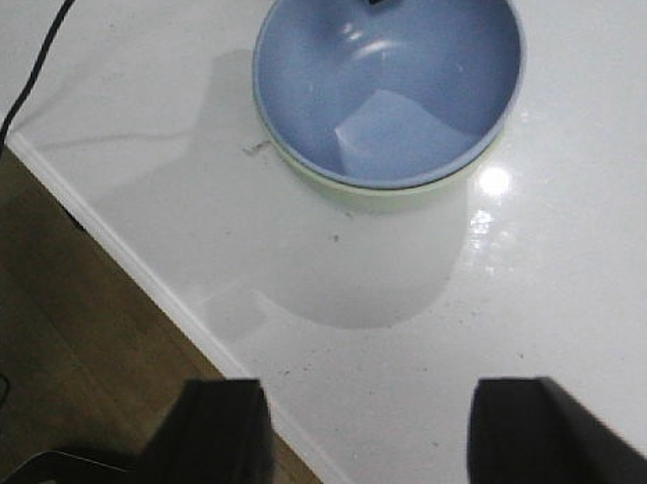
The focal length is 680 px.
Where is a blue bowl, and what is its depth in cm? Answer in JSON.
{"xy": [383, 96], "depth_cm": 39.7}
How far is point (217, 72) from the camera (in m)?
0.429
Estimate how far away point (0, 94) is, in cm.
41.9
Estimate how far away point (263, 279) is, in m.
0.371
